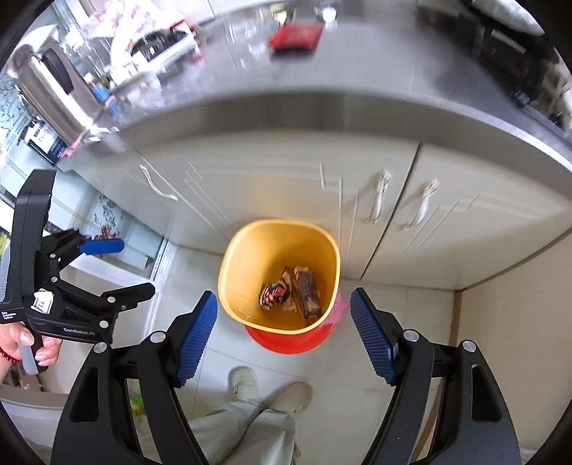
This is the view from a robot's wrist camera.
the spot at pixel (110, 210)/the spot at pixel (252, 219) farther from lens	the spot at pixel (110, 210)
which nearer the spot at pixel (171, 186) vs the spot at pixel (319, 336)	the spot at pixel (171, 186)
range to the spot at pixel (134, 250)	85 cm
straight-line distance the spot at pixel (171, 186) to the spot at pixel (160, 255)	73 cm
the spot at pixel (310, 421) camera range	62 cm
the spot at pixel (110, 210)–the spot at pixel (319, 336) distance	90 cm
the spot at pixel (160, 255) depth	99 cm
